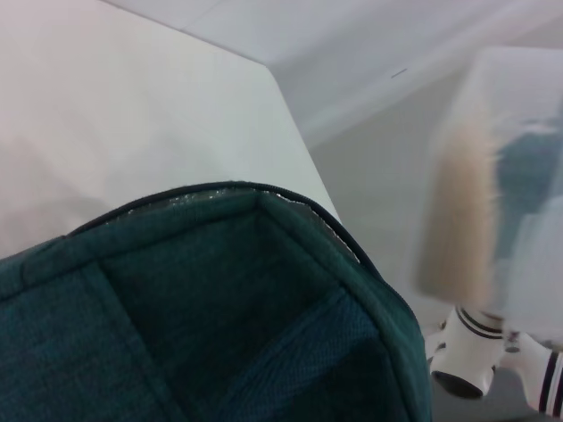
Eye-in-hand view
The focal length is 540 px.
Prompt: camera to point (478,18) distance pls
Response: Around 1103 mm

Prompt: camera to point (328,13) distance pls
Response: Around 775 mm

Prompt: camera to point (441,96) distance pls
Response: Around 1527 mm

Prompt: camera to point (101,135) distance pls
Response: Around 449 mm

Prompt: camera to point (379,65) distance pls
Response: Around 1129 mm

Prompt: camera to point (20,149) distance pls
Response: Around 369 mm

